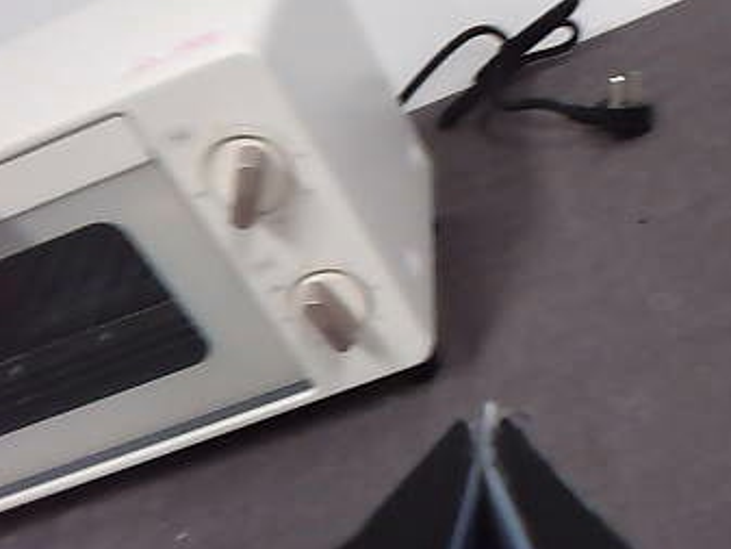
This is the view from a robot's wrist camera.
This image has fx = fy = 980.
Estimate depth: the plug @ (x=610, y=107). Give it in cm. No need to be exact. 62
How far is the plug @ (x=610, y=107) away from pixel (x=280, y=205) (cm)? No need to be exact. 28
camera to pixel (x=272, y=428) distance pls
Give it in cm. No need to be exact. 55
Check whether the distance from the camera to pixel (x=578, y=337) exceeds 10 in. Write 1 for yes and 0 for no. 1
